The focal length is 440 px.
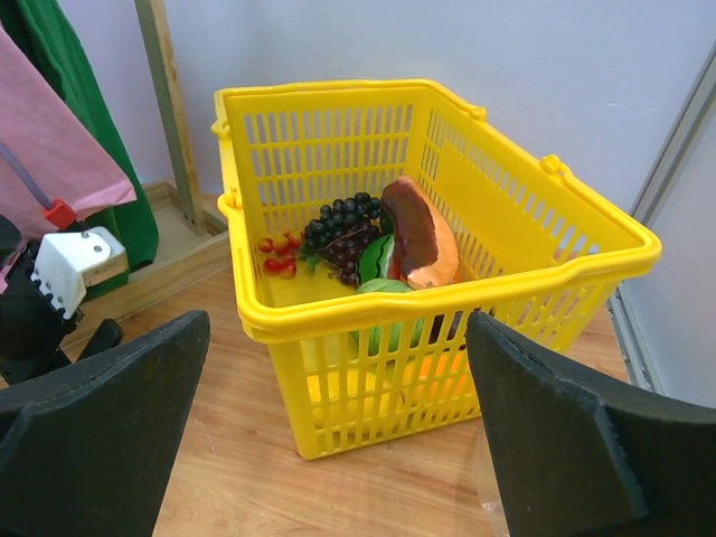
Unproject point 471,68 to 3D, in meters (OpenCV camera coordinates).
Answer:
(0.172, -0.290, 0.636)

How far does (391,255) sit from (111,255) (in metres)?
0.33

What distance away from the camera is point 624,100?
61.2 cm

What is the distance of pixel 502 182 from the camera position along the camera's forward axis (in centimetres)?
49.7

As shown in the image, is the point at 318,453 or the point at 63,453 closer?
the point at 63,453

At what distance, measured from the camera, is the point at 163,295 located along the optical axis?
61.2 centimetres

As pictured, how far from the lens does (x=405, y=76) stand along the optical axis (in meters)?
0.66

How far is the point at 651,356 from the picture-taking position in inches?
23.44

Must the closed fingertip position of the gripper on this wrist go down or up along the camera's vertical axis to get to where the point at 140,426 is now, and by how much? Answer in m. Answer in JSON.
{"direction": "down", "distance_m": 0.019}

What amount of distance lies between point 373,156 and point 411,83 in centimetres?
11.9

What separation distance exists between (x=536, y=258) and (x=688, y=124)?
0.35 m

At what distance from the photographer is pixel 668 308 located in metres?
0.58

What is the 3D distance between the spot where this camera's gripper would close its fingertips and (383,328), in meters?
0.15

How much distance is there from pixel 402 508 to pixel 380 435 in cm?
6.7

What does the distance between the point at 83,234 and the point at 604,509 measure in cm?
41.3

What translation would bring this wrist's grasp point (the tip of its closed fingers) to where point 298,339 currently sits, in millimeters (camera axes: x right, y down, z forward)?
(-28, 25, 116)

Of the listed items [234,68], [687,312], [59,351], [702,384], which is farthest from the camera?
[234,68]

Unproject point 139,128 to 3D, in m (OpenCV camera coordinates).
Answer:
(-0.400, -0.255, 0.801)

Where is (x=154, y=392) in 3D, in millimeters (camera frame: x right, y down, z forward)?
(-51, 32, 110)

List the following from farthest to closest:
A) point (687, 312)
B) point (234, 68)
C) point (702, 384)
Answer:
point (234, 68) > point (687, 312) > point (702, 384)

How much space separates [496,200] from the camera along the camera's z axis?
51.2cm

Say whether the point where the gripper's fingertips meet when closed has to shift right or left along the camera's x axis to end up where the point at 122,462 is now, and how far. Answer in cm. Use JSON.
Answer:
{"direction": "left", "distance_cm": 4.5}

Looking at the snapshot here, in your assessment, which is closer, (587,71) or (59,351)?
(59,351)

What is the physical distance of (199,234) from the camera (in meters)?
0.75

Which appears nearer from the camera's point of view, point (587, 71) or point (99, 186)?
point (99, 186)

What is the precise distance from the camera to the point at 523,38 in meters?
0.60

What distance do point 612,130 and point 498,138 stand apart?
0.864 feet
